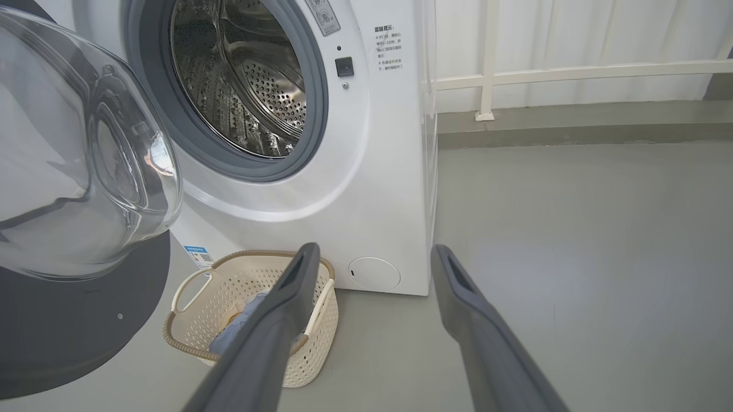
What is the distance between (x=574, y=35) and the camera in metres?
0.970

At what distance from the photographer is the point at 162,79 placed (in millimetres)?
460

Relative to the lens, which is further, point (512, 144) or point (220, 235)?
point (512, 144)

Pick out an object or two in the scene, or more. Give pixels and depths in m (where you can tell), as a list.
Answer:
- white railing (573,72): 1.015 m
- low kerb (573,131): 1.009 m
- basket (251,309)

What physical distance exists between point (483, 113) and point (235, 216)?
39.58 inches

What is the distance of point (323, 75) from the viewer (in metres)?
0.373

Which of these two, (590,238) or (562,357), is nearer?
(562,357)

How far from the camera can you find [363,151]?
1.341 ft

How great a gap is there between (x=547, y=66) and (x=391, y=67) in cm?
102.7

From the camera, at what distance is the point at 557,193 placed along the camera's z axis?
0.817 meters

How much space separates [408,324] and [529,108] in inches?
43.32

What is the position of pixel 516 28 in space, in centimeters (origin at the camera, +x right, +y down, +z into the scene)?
(54.7, -63.7, 100.4)

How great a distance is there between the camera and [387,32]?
0.311 metres

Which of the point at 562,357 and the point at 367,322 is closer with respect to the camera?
the point at 562,357

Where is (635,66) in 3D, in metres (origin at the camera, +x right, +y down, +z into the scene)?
(0.959, -0.487, 0.954)

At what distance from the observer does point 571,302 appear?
1.751ft

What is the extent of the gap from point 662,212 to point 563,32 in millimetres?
698

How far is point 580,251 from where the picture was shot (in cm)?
62.8
